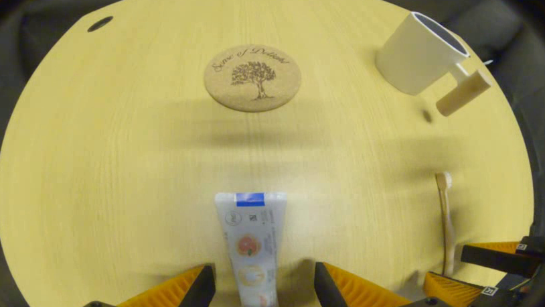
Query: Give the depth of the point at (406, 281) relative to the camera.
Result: about 14.9 cm
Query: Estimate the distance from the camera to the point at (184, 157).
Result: about 17.3 cm
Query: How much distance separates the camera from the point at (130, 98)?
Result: about 19.6 cm
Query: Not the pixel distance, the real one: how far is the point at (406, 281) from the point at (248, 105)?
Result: about 25.8 cm
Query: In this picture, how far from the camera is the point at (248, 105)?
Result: about 19.5 cm
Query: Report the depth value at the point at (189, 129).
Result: about 18.4 cm
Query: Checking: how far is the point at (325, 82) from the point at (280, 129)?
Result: about 8.5 cm
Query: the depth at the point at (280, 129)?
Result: about 19.1 cm
